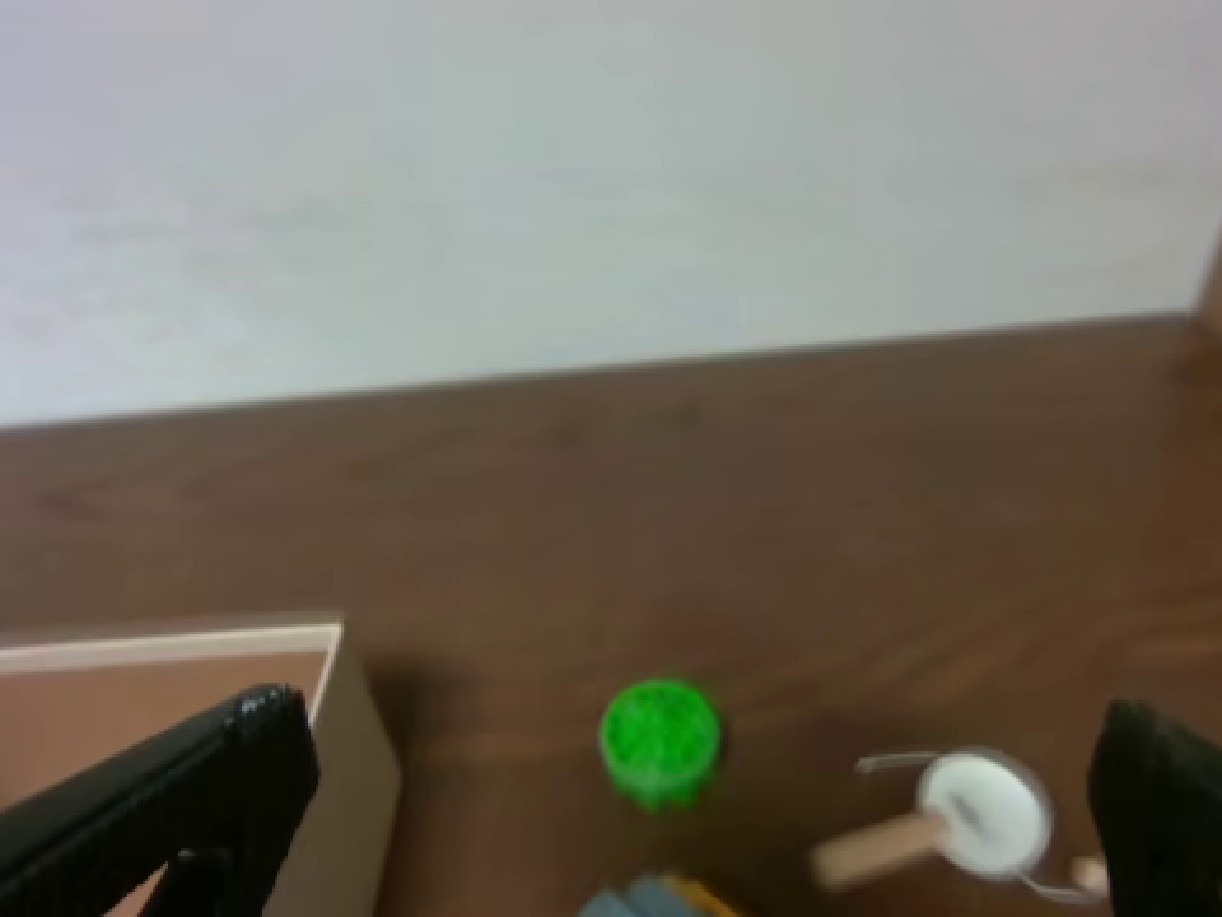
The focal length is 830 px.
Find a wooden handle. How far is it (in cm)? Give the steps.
Position in the image: (864, 854)
Edge pixels: (813, 872), (946, 827)
Apparent size = sqrt((946 - 813)**2 + (872 - 827)**2) = 140 px
Real size ~ 5.7 cm
Distance = focal length * real size / apparent size = 830 * 5.7 / 140 = 33.8 cm
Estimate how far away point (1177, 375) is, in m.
0.619
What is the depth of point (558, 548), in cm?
48.4
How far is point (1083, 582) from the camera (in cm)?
45.0
